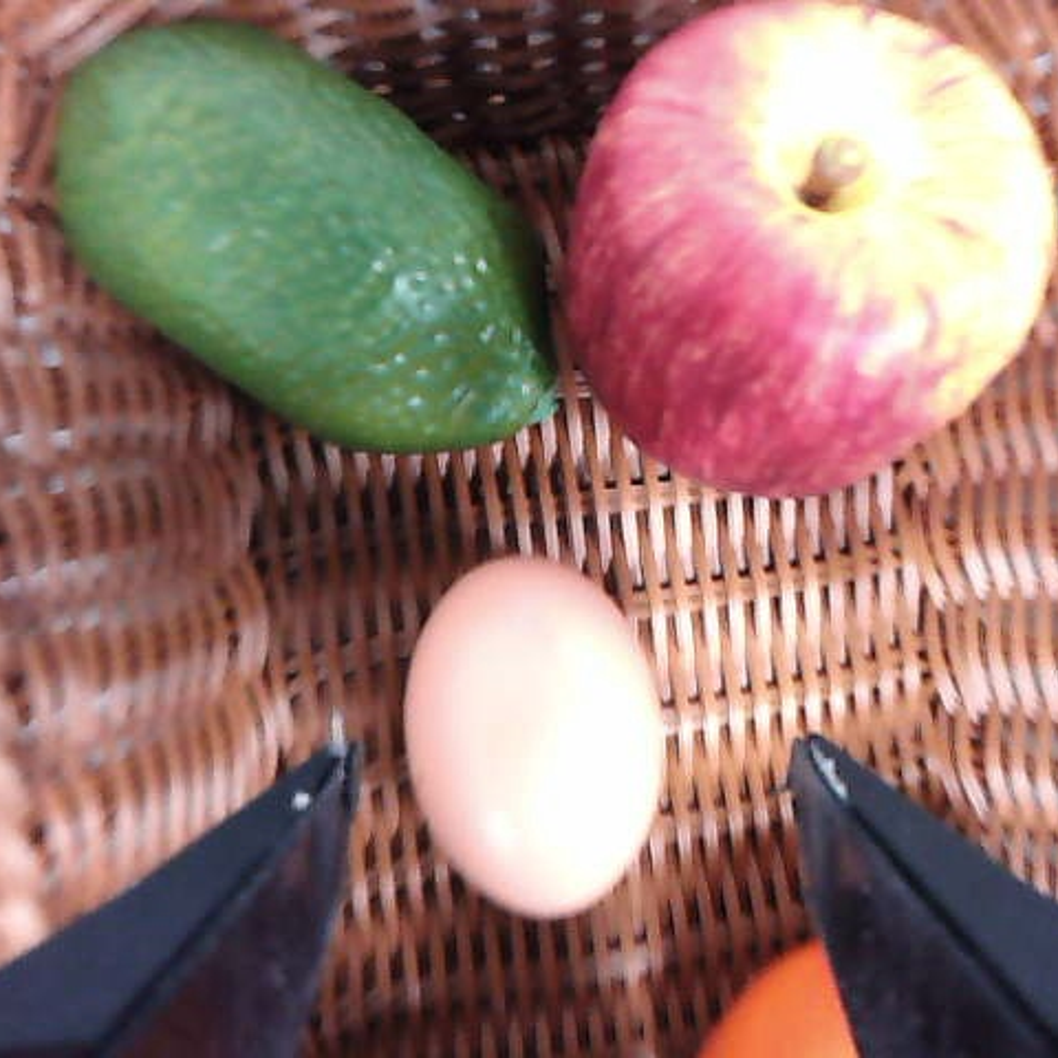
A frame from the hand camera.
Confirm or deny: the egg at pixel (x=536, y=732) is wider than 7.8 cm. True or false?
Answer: false
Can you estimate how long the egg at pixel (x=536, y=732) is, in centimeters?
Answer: 6.0
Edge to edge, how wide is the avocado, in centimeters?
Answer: 4.7
